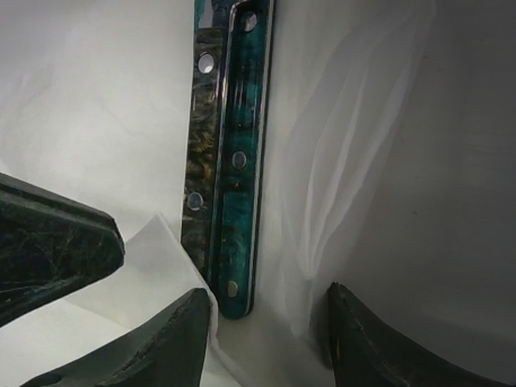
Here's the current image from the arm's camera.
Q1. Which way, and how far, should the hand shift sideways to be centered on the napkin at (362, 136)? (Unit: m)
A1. 0.031 m right

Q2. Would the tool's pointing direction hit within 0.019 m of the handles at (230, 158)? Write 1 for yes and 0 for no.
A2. 0

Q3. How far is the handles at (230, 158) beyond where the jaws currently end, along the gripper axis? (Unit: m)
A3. About 0.039 m

